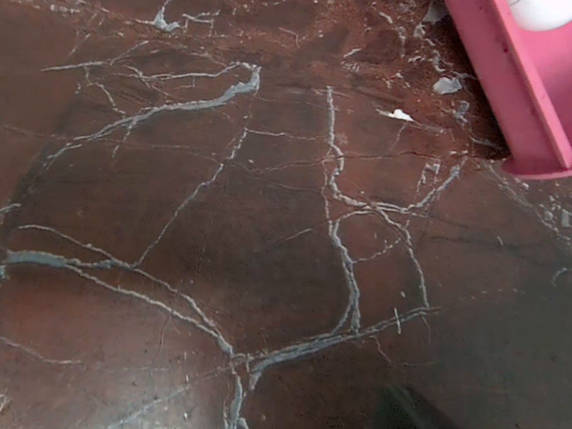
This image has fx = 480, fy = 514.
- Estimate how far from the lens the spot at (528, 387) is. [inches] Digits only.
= 9.7
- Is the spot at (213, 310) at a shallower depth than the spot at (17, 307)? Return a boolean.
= false
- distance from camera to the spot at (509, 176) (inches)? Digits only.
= 9.6
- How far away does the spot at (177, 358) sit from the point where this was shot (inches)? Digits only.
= 7.4
